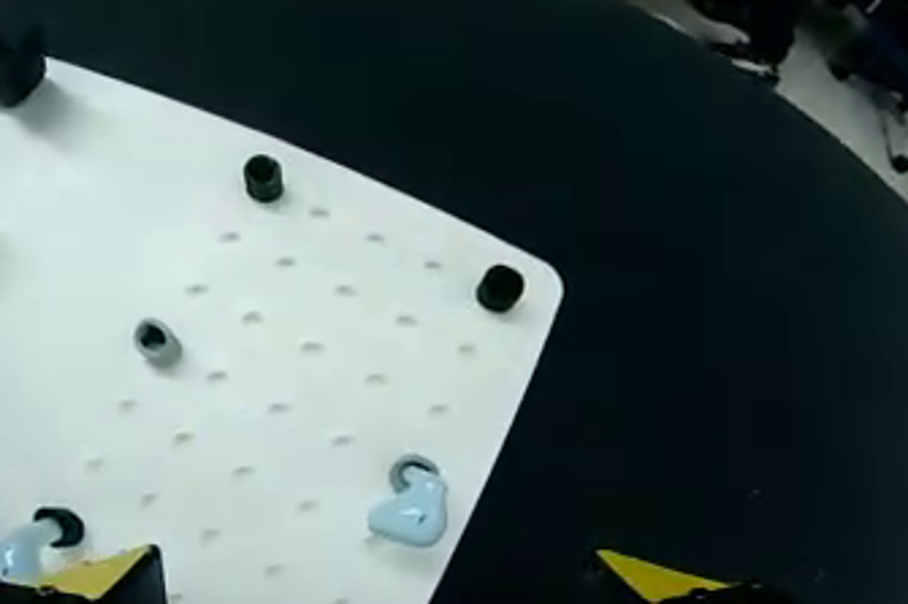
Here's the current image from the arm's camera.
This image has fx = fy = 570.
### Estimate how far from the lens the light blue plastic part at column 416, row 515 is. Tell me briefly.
Approximately 12 cm.

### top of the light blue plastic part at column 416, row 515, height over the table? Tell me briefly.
It reaches 4 cm.

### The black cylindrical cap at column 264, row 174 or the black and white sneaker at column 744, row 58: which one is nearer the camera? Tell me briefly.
The black cylindrical cap is closer.

